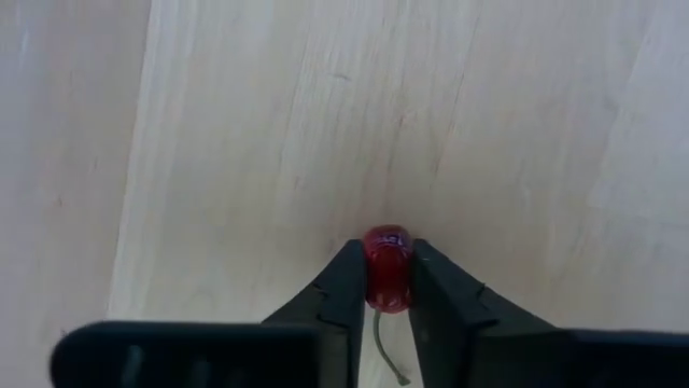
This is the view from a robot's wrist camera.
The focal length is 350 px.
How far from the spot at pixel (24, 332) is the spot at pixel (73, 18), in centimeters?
~10.2 cm
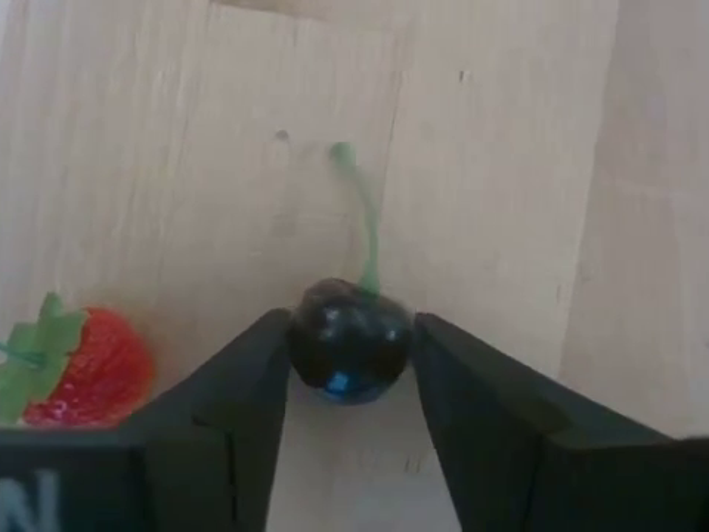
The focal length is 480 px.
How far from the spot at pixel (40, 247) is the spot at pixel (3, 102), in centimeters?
~3.4 cm
